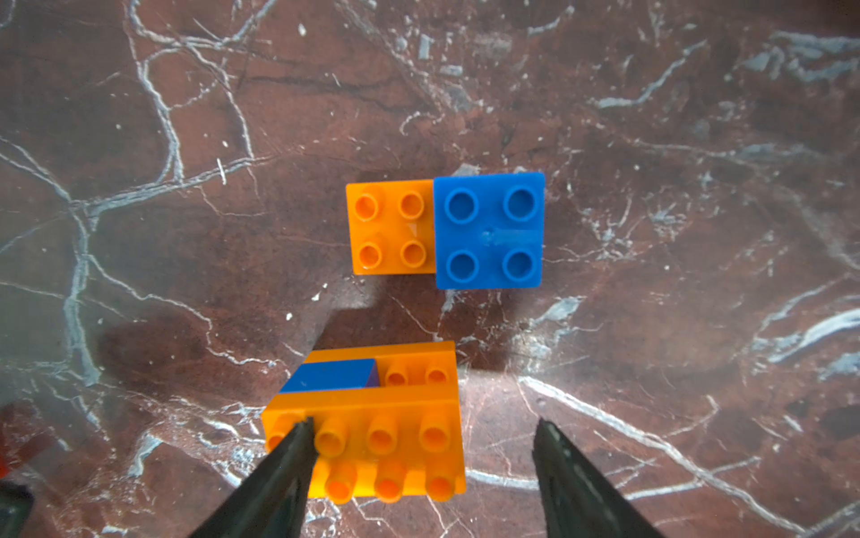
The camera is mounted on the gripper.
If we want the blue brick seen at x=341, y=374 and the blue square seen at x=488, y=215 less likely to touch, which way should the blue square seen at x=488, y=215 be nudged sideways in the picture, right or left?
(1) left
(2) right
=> (2)
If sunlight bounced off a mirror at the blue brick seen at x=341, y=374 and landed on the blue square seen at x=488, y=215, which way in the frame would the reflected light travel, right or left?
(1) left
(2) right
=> (2)
